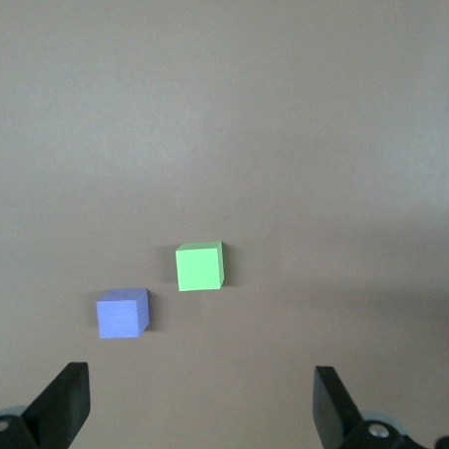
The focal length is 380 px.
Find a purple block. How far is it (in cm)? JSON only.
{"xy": [122, 308], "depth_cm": 56.9}
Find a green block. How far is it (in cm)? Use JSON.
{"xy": [199, 261], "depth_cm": 54.5}
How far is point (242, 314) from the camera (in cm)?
61.7
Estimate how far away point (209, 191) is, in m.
0.588
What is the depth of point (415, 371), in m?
0.612
